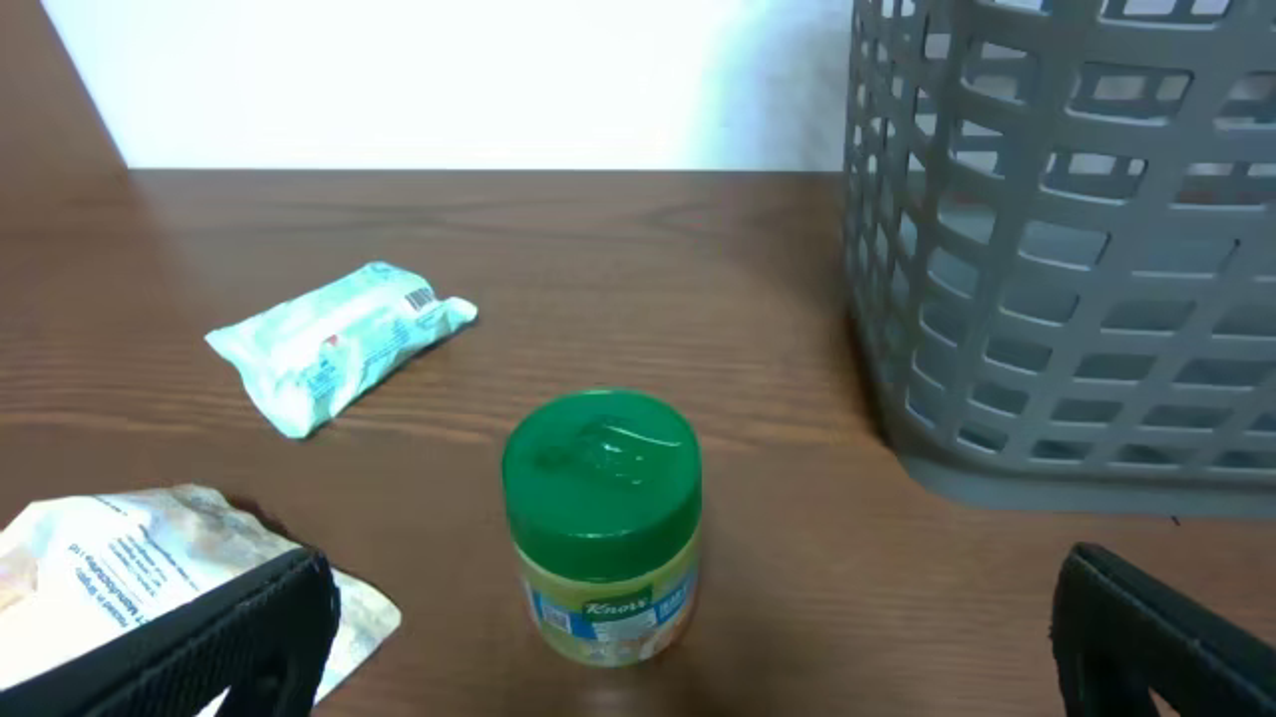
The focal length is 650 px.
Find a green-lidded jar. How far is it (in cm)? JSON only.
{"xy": [601, 522], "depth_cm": 19.4}
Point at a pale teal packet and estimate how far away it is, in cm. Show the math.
Position in the image: (341, 343)
Opposite edges: (247, 392), (415, 275)
Span in the image = √((415 − 247)² + (392 − 275)²) = 205 px
Real span ≈ 11.0 cm
Distance = focal length × real span ÷ span in the image = 650 × 11.0 ÷ 205 = 34.9 cm
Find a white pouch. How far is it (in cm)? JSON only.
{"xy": [120, 568], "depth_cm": 22.0}
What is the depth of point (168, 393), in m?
0.370
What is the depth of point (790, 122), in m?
0.581
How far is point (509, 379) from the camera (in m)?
0.375
